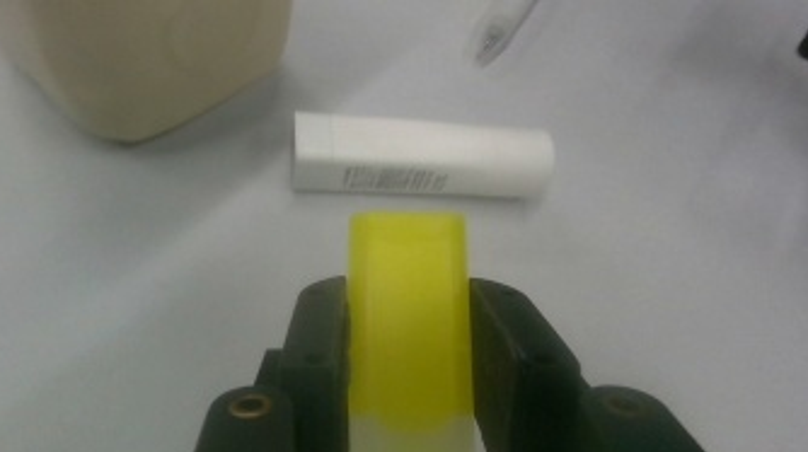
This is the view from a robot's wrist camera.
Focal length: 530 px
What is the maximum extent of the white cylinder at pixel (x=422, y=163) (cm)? around 9.0 cm
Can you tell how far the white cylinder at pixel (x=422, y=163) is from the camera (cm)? around 17.3 cm
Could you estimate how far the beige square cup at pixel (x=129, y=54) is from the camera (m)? around 0.135 m
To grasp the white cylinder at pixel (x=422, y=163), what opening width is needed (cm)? around 2.4 cm
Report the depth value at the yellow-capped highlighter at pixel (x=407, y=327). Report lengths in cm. around 8.4 cm
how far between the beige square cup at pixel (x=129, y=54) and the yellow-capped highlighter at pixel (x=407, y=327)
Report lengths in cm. around 10.8 cm
